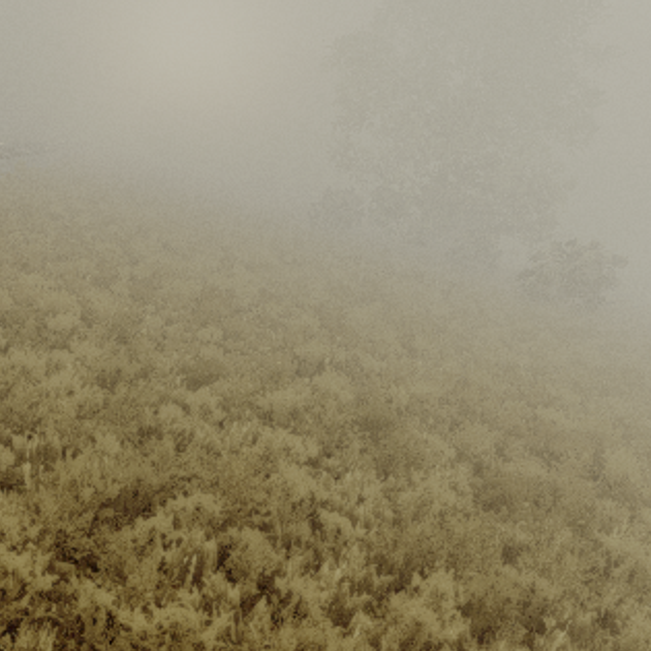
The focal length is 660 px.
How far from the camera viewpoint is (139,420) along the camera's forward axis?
6970 mm

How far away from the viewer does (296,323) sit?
41.4ft

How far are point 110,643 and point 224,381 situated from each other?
14.3 ft

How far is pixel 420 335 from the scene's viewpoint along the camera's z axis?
14.2 m

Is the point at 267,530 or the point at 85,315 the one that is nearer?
the point at 267,530

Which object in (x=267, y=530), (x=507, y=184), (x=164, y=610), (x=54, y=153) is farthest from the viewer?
(x=54, y=153)

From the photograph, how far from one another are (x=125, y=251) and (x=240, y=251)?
5.55m

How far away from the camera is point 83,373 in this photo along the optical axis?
747 centimetres

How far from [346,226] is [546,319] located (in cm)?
1924

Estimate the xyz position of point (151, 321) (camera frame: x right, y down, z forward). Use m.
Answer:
(-2.94, -0.08, 10.78)

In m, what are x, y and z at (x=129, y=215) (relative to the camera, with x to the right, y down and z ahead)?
(-7.09, -3.94, 22.76)

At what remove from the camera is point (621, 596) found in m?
6.58

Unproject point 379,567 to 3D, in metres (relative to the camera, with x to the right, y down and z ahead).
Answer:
(0.42, 2.08, 5.95)

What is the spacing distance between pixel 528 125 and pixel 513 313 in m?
22.0

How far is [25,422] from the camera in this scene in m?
6.29

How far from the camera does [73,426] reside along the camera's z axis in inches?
247

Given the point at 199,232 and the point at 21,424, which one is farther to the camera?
the point at 199,232

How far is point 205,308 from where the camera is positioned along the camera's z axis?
11501 mm

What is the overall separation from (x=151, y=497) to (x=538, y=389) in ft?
25.7

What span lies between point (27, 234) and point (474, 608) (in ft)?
43.6

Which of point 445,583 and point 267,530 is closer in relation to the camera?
point 445,583

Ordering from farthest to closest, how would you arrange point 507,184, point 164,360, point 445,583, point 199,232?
point 507,184
point 199,232
point 164,360
point 445,583

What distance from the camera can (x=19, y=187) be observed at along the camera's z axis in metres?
22.8
